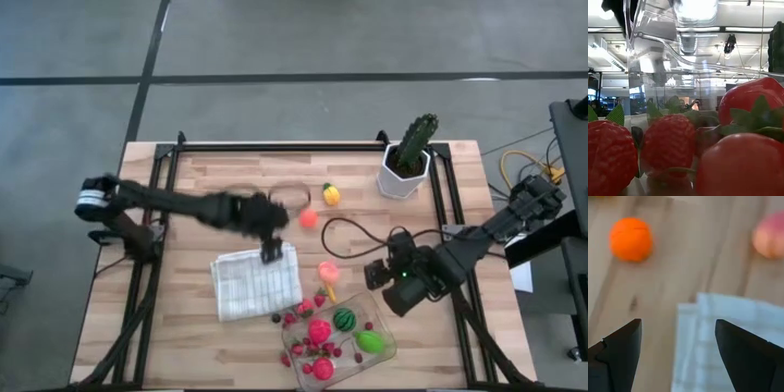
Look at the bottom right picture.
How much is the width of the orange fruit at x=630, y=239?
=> 50 millimetres, roughly.
